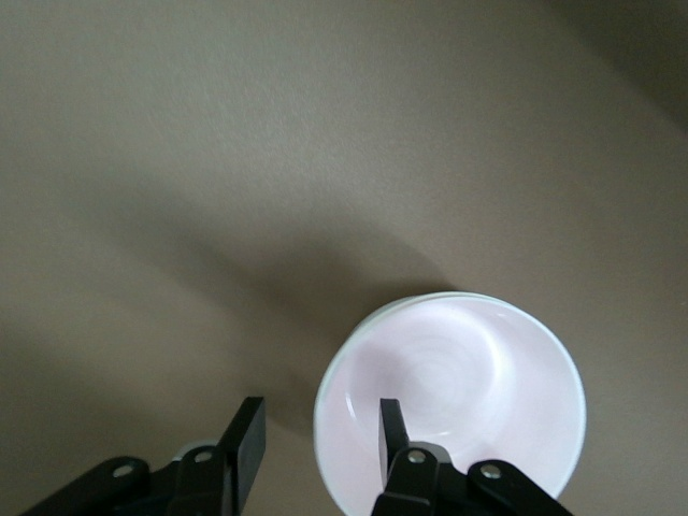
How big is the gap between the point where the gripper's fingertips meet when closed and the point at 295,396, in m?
0.067

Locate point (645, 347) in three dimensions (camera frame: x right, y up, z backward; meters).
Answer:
(0.172, -0.049, -0.239)

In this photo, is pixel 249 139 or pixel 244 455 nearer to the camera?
pixel 244 455

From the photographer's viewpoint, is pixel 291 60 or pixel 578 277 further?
pixel 578 277

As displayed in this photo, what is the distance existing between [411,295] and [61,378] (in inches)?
7.44

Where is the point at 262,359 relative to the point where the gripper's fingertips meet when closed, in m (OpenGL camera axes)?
(-0.035, 0.010, -0.059)

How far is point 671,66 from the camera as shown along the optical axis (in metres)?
0.216

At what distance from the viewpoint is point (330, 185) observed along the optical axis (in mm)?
212

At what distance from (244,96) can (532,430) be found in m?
0.220

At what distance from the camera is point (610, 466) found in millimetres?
250

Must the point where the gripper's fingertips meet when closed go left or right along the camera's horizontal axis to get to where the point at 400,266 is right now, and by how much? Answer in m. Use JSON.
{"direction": "right", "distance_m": 0.038}

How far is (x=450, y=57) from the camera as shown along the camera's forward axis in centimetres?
20.7

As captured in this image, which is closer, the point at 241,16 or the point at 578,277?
the point at 241,16

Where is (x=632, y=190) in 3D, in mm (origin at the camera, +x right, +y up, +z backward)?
(155, 39, -224)

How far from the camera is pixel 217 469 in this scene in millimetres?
109

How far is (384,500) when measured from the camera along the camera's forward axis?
90 mm

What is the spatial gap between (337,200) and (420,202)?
44mm

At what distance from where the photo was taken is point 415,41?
0.670ft

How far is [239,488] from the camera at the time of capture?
127mm

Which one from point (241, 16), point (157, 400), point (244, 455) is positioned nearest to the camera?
point (244, 455)

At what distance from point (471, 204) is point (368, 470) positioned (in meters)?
0.148

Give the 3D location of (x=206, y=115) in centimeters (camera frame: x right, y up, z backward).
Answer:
(-6.8, 7.2, -20.2)

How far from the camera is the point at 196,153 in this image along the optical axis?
8.04 inches

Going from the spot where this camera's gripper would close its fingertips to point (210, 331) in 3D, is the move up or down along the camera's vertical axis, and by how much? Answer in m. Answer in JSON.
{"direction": "up", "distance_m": 0.026}

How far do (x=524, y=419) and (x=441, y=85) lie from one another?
0.574 feet

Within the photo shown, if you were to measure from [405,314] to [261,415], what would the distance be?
0.087 m

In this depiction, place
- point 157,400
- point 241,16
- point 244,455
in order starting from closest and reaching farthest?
point 244,455 → point 241,16 → point 157,400
